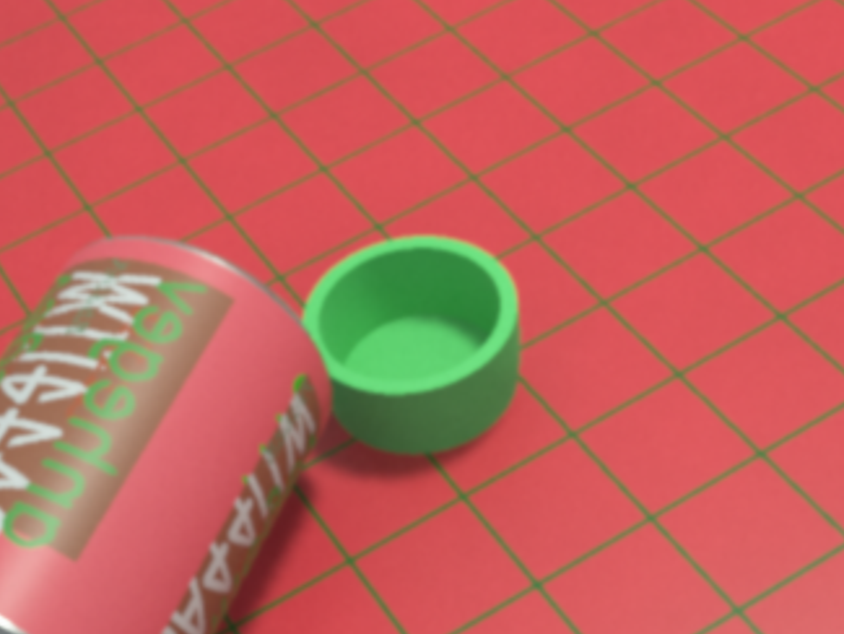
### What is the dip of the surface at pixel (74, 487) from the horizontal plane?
Roughly 23°

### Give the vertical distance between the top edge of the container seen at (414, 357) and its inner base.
Roughly 2.3 centimeters

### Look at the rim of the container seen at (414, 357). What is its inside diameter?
Roughly 4.6 centimeters

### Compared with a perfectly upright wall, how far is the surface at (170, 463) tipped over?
Roughly 43°

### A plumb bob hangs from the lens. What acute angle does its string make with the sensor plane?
Roughly 45°

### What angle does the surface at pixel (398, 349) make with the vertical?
Roughly 90°

